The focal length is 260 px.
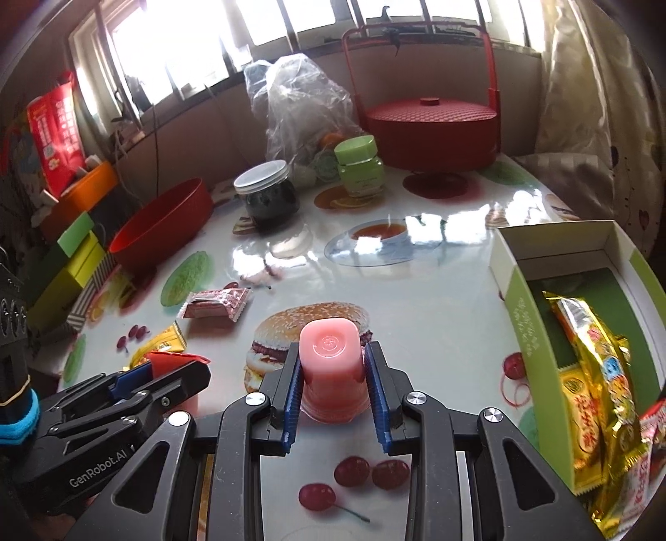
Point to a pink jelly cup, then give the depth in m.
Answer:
(331, 366), 0.093 m

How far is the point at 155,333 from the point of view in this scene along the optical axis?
0.729 ft

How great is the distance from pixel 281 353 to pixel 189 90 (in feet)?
1.918

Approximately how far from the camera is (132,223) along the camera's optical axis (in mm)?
397

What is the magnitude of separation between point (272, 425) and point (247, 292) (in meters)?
0.163

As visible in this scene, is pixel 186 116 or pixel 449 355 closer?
pixel 449 355

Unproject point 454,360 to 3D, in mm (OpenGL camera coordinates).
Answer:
(74, -47, -137)

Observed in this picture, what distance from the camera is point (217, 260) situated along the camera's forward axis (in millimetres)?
279

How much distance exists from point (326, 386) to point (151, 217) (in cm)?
53.1

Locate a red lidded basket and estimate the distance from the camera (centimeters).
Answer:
(433, 125), 25.1 centimeters

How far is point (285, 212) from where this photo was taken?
0.297 meters

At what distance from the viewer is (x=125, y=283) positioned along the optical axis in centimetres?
32.5

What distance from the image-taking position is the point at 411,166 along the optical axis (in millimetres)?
309

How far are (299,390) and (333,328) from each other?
0.028 m

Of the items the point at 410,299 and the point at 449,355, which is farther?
the point at 410,299

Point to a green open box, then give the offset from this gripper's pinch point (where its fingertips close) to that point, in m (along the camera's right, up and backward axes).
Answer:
[537,333], offset (0.108, 0.010, 0.027)

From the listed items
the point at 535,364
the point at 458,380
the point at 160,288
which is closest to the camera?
the point at 535,364

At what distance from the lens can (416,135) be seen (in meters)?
0.271

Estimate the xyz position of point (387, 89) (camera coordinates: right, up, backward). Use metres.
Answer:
(0.106, 0.370, -0.380)

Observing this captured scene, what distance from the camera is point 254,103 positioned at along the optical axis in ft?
1.058
